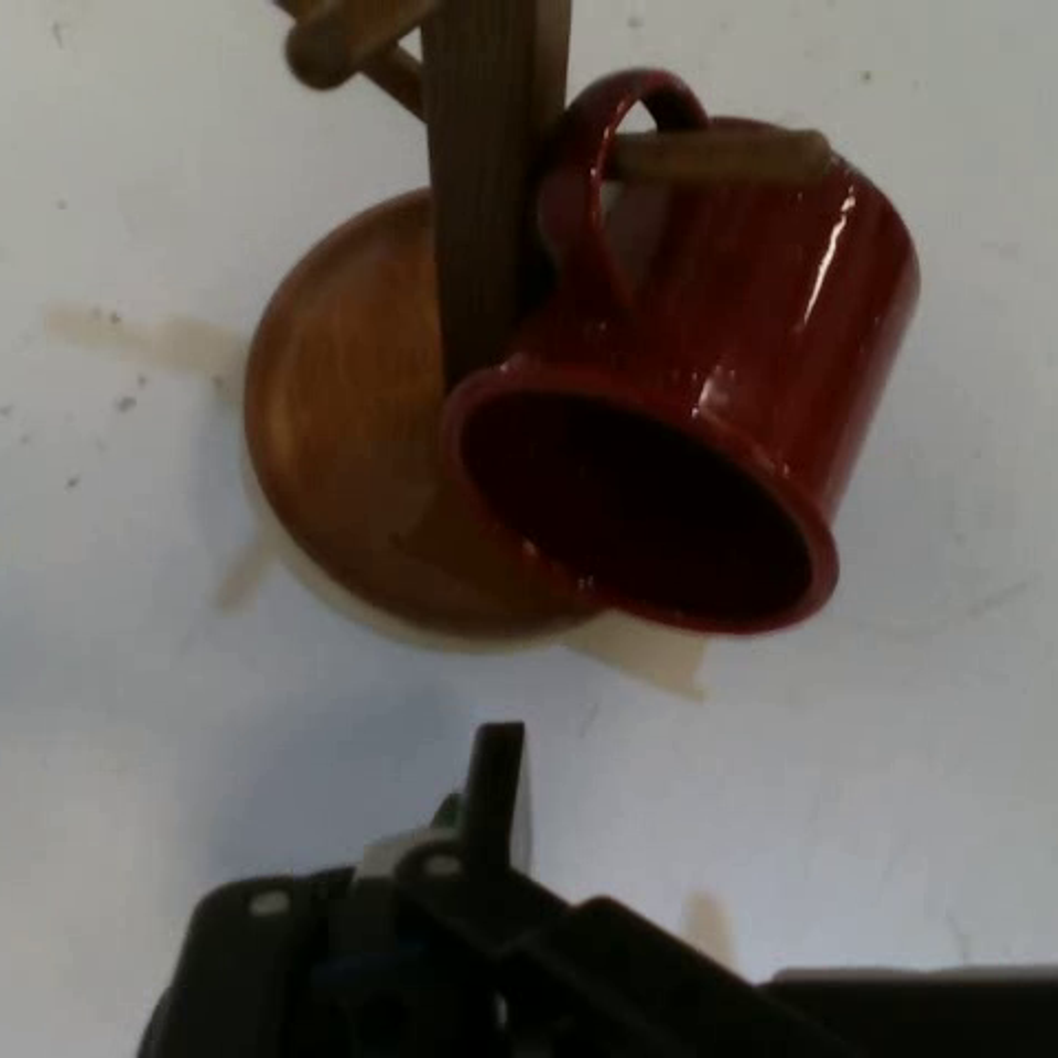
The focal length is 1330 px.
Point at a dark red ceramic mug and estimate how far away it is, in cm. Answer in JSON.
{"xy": [660, 397], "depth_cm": 27.0}
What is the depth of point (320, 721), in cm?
37.4
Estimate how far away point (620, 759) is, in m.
0.373
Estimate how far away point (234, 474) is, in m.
0.400
